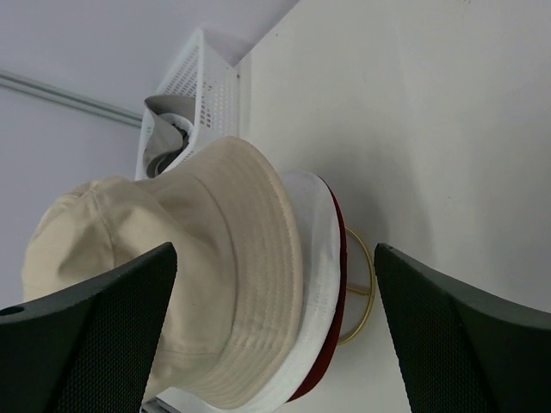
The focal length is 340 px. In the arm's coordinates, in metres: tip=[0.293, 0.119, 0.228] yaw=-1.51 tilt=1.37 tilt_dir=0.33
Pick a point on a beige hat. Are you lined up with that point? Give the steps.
Beige hat: at (220, 206)
Going straight down, the gripper lands at: (486, 283)
Gap right in the picture ≈ -0.082 m
Gap up in the picture ≈ 0.048 m
Picture right, in the arm's axes = (cos(yaw), sin(yaw)) = (cos(-1.51), sin(-1.51)) = (0.061, -0.998)
Picture up, in the arm's axes = (-sin(yaw), cos(yaw)) = (0.998, 0.061)
Move = gap right · picture right + gap up · picture up = -0.082 · (0.061, -0.998) + 0.048 · (0.998, 0.061) = (0.043, 0.085) m
Goal = tip + move = (0.293, 0.119) + (0.043, 0.085) = (0.336, 0.204) m
Distance to move = √(0.043² + 0.085²) = 0.095 m
Lined up (within 0.02 m)? 0.095 ≥ 0.02, so no
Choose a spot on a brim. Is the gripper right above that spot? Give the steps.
Brim: at (245, 188)
Going straight down, the gripper lands at: (486, 283)
Gap right in the picture ≈ -0.076 m
Gap up in the picture ≈ 0.063 m
Picture right, in the arm's axes = (cos(yaw), sin(yaw)) = (cos(-1.51), sin(-1.51)) = (0.061, -0.998)
Picture up, in the arm's axes = (-sin(yaw), cos(yaw)) = (0.998, 0.061)
Move = gap right · picture right + gap up · picture up = -0.076 · (0.061, -0.998) + 0.063 · (0.998, 0.061) = (0.058, 0.080) m
Goal = tip + move = (0.293, 0.119) + (0.058, 0.080) = (0.351, 0.199) m
Distance to move = √(0.058² + 0.080²) = 0.099 m
Lined up (within 0.02 m)? 0.099 ≥ 0.02, so no
